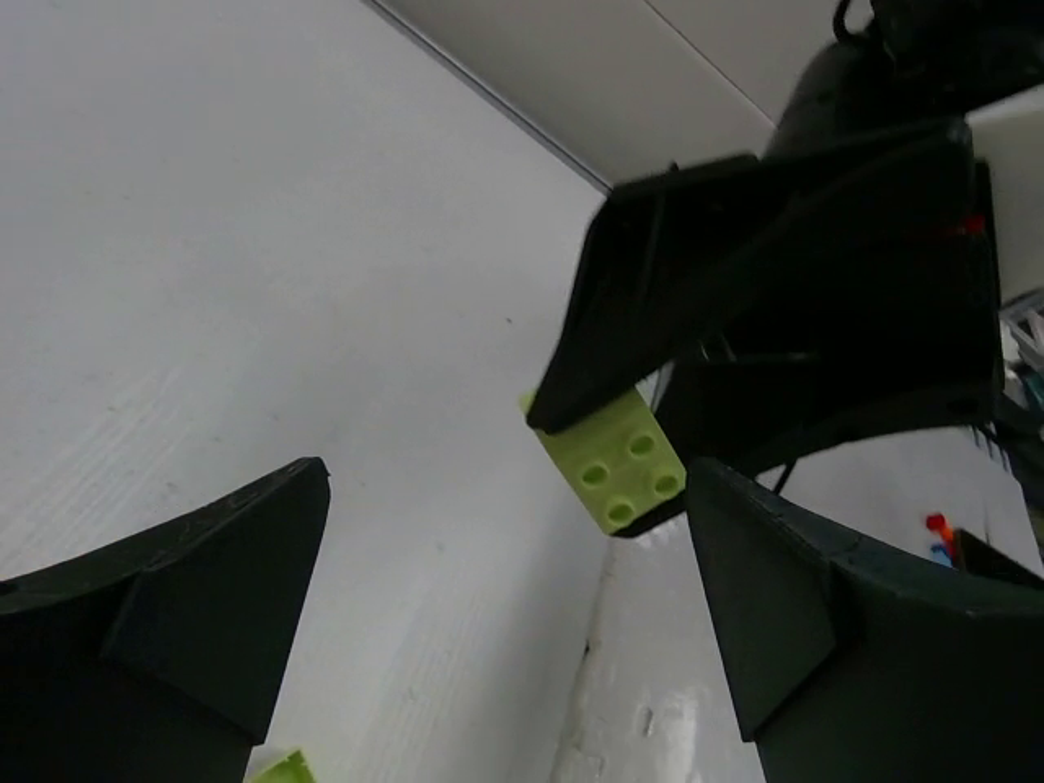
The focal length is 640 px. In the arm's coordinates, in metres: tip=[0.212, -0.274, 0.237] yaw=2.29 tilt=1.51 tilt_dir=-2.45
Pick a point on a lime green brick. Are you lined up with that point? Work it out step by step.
Lime green brick: at (617, 460)
Going straight down, the gripper lands at: (287, 667)
Error right in the image ≈ 0.042 m
Error up in the image ≈ 0.019 m
Image right, in the arm's axes = (cos(yaw), sin(yaw)) = (cos(2.29), sin(2.29)) = (-0.659, 0.752)
Image up, in the arm's axes = (-sin(yaw), cos(yaw)) = (-0.752, -0.659)
Move = error right × image right + error up × image up = 0.042 × (-0.659, 0.752) + 0.019 × (-0.752, -0.659) = (-0.042, 0.019) m
Goal = tip + move = (0.212, -0.274) + (-0.042, 0.019) = (0.170, -0.255) m
Length of the move = √((-0.042)² + 0.019²) = 0.046 m
Lined up (within 0.02 m)? 0.046 ≥ 0.02, so no
